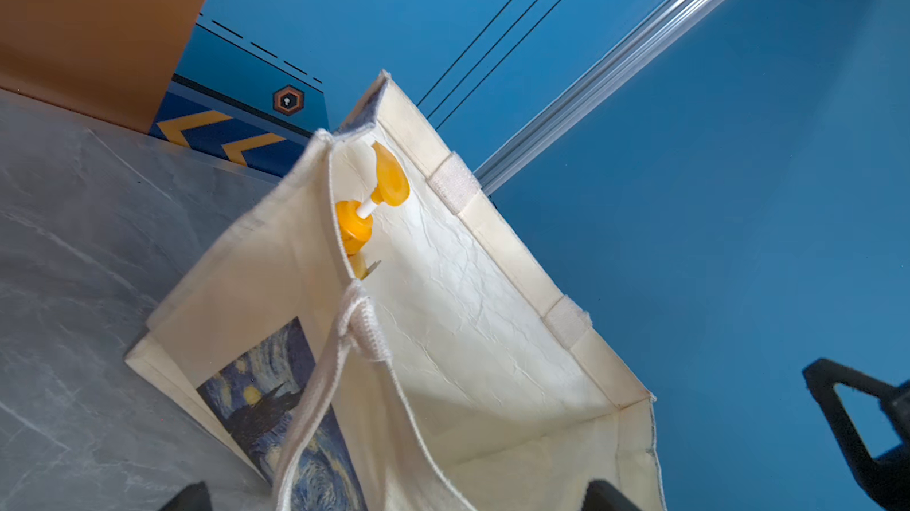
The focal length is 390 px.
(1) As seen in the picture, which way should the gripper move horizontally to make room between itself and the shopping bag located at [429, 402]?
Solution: left
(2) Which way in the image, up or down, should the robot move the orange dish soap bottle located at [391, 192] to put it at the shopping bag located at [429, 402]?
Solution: down
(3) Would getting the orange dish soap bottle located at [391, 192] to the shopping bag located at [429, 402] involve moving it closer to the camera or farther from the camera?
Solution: farther
